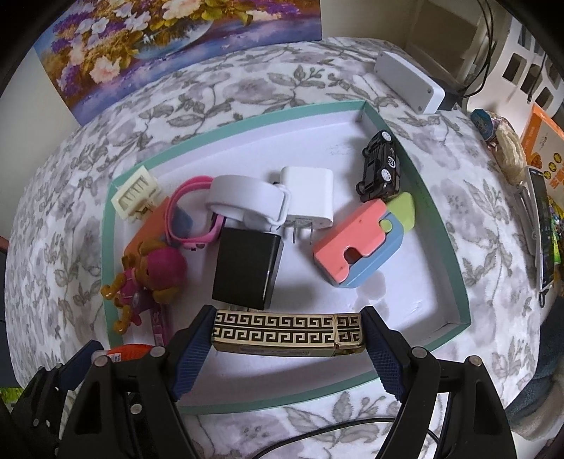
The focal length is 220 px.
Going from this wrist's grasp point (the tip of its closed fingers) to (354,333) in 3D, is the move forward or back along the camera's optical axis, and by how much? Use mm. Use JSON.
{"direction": "back", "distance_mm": 28}

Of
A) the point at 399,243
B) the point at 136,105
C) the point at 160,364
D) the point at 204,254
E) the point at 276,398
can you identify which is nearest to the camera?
the point at 160,364

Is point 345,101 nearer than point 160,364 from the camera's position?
No

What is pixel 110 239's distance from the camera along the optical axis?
166 millimetres

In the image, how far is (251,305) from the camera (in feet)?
0.44

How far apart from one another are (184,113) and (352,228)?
26.3 cm

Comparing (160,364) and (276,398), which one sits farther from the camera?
(276,398)

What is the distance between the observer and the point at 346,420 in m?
0.13

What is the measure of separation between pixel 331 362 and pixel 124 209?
8.94 inches

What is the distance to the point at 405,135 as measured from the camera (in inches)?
7.73

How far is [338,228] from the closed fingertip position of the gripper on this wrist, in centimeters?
6.7

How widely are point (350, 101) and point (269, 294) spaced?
0.20 metres

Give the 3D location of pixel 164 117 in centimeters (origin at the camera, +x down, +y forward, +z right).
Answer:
(-18.6, 23.2, -17.2)

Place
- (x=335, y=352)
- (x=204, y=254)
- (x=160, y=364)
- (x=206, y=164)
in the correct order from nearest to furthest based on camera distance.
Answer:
(x=160, y=364) → (x=335, y=352) → (x=204, y=254) → (x=206, y=164)

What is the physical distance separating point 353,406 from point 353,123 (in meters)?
0.27

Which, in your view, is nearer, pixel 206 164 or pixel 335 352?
pixel 335 352

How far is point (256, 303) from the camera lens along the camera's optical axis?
133 mm

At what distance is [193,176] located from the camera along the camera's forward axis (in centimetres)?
19.4

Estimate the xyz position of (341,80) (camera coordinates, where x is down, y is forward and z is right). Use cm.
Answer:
(-23.2, 22.7, 7.7)

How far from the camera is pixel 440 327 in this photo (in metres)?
0.14

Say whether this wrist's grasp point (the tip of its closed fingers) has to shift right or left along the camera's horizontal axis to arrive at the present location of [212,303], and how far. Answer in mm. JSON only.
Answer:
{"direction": "left", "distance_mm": 59}

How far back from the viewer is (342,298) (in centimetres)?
15.5

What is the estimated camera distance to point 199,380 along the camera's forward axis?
0.475ft

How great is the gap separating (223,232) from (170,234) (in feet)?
0.15

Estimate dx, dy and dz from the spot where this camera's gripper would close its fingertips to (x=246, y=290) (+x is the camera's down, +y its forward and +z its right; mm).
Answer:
(-10, 5, -26)

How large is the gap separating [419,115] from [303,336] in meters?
0.29

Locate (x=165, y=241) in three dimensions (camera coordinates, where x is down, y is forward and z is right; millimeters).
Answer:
(-6, 155, -96)
